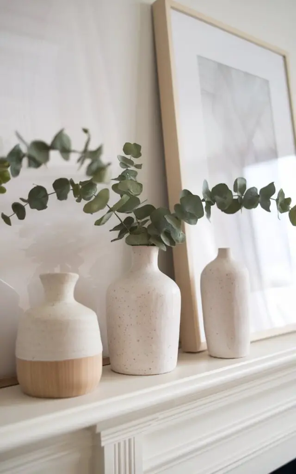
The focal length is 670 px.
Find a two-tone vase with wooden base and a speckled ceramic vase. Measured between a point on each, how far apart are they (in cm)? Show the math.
Two-tone vase with wooden base: pixel (59, 343), depth ~ 90.3 cm
Speckled ceramic vase: pixel (143, 318), depth ~ 101.7 cm
Difference in the image plane ~ 11.5 cm
Depth difference = 101.7 - 90.3 = 11.4 cm
Total distance = sqrt(difference in the image plane**2 + depth difference**2) = sqrt(11.5**2 + 11.4**2) = 16.2 cm
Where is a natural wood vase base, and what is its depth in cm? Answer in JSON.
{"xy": [59, 376], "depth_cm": 90.3}
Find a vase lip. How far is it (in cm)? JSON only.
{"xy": [58, 274], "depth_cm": 95.0}
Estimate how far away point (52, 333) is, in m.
0.905
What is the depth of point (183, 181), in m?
1.216
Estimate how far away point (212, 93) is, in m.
1.346
